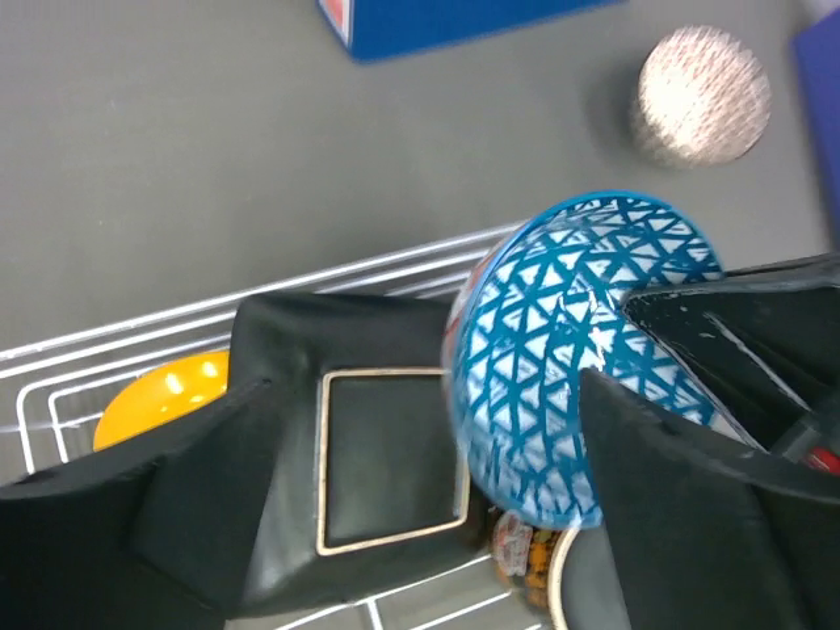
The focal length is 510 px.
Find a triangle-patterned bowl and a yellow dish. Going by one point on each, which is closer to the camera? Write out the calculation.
Triangle-patterned bowl: pixel (534, 318), depth ~ 21.7 cm
Yellow dish: pixel (173, 390), depth ~ 28.0 cm
Compare the depths: 21.7 < 28.0
Closer: triangle-patterned bowl
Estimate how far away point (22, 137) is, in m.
0.39
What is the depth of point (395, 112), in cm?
44.0
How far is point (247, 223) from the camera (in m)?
0.41
